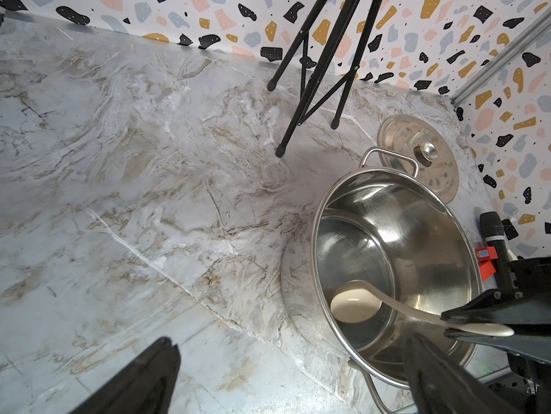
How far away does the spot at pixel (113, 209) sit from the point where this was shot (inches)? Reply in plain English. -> The spot at pixel (113, 209) lies at roughly 15.0 in from the camera.
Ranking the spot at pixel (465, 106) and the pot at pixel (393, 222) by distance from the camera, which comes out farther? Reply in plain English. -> Between the spot at pixel (465, 106) and the pot at pixel (393, 222), the object deeper in the scene is the spot at pixel (465, 106).
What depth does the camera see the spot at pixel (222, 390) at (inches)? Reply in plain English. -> The spot at pixel (222, 390) appears at a camera distance of 13.0 in.
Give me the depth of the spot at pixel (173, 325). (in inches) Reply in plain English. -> Seen from the camera, the spot at pixel (173, 325) lies at a depth of 13.6 in.
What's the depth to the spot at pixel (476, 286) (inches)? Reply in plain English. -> The estimated depth of the spot at pixel (476, 286) from the camera is 12.1 in.
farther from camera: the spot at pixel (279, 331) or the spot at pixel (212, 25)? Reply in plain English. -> Measured from the camera, the farther of the spot at pixel (279, 331) and the spot at pixel (212, 25) is the spot at pixel (212, 25).
